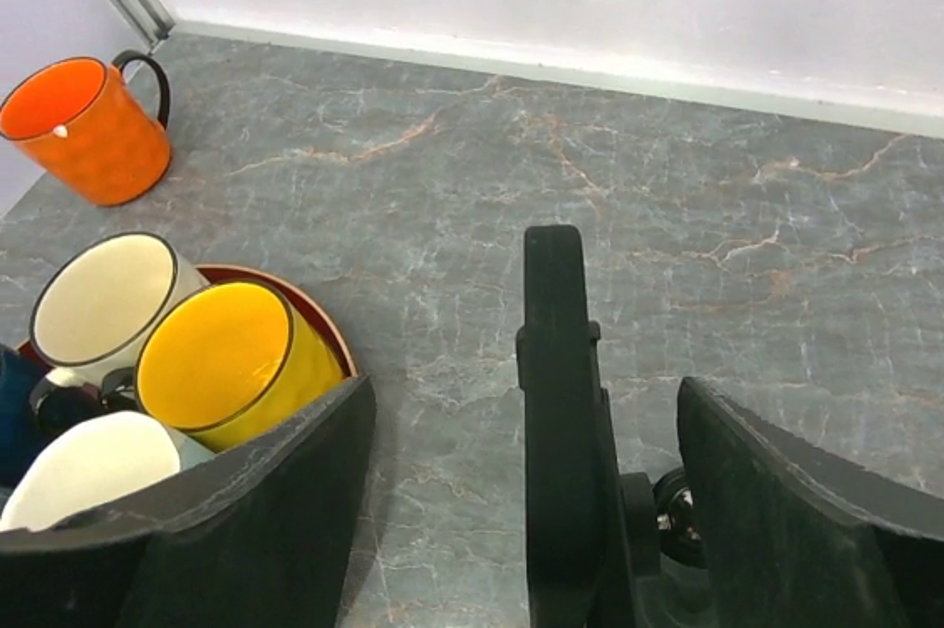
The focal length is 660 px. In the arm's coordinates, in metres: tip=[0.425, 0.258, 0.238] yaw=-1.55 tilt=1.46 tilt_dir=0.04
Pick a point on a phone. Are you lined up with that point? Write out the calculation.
Phone: at (557, 454)
Spot straight below the gripper: (606, 583)
Gap right in the picture ≈ 0.010 m (measured parallel to the ground, though from here the point appears left of the landing spot)
Gap up in the picture ≈ -0.025 m (measured parallel to the ground, though from here the point appears above the landing spot)
Picture right, in the arm's axes = (cos(yaw), sin(yaw)) = (cos(-1.55), sin(-1.55)) = (0.021, -1.000)
Picture up, in the arm's axes = (-sin(yaw), cos(yaw)) = (1.000, 0.021)
Move = gap right * picture right + gap up * picture up = 0.010 * (0.021, -1.000) + (-0.025) * (1.000, 0.021) = (-0.025, -0.011) m
Goal = tip + move = (0.425, 0.258) + (-0.025, -0.011) = (0.400, 0.247) m
Distance to move = sqrt((-0.025)^2 + (-0.011)^2) = 0.027 m
Lined up (within 0.02 m)? 0.027 >= 0.02, so no
